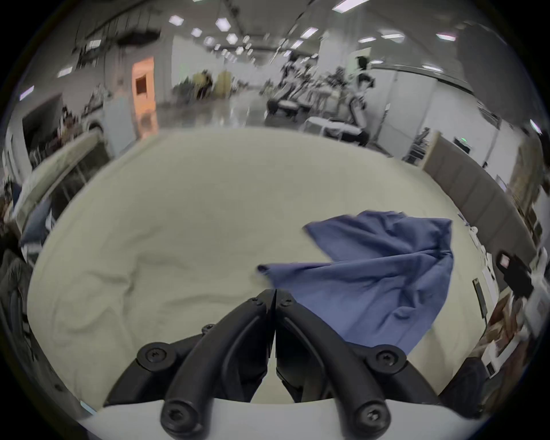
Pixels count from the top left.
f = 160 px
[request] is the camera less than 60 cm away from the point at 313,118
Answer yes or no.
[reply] no
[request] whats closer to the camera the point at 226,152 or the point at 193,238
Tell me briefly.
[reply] Should be the point at 193,238.
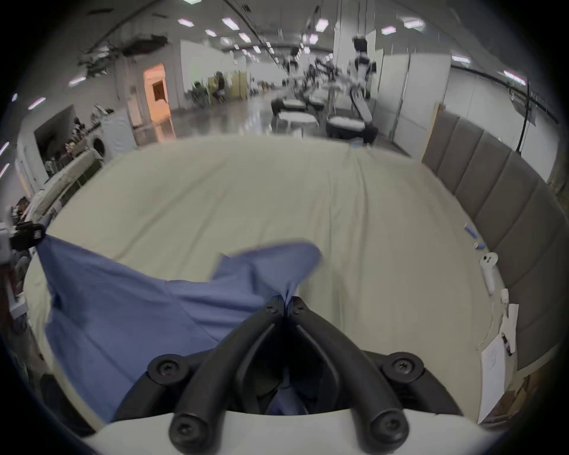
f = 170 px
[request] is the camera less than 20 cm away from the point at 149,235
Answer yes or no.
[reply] no
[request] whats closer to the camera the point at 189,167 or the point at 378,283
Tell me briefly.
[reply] Should be the point at 378,283.
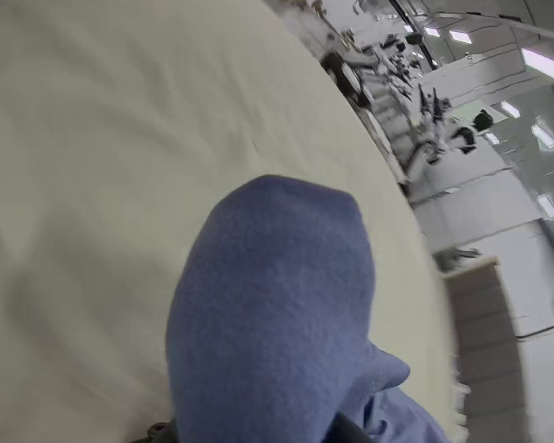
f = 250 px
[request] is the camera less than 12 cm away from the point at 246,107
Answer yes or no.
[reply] no
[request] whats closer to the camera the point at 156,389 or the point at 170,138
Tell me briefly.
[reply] Should be the point at 156,389.
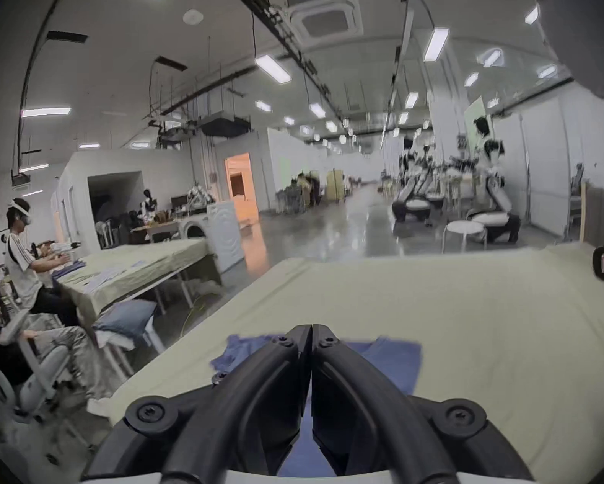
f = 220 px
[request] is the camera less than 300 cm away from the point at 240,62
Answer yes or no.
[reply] no
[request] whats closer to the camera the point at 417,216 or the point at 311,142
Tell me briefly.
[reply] Should be the point at 417,216.
